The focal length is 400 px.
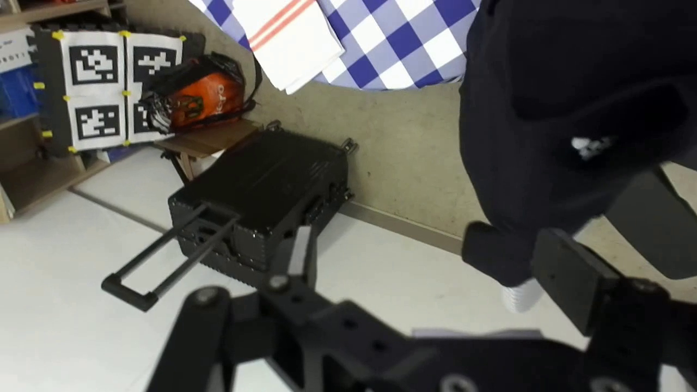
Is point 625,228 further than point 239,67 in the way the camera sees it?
No

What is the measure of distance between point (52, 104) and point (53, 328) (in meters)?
0.848

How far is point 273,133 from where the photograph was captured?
162.3 cm

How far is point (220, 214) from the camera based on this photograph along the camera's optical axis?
1232mm

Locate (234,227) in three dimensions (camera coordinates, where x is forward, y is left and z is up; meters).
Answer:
(1.182, 0.337, -0.091)

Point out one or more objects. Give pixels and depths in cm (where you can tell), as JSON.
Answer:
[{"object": "shirt", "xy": [566, 108]}, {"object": "black suitcase", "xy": [272, 180], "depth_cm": 135.8}]

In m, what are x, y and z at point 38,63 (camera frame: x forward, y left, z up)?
(1.445, 1.119, 0.482)

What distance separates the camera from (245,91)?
5.785 feet

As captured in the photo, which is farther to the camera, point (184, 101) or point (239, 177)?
point (184, 101)

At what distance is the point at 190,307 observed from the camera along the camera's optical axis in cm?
10.2

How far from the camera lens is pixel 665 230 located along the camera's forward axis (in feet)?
2.171

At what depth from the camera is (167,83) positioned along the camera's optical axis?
1580 millimetres

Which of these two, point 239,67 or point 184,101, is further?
point 239,67

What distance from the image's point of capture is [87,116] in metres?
1.645

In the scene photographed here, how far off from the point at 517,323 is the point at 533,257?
1.333m

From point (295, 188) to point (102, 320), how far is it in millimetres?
745

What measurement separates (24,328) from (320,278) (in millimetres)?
937

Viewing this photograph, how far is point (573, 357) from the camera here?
90 mm
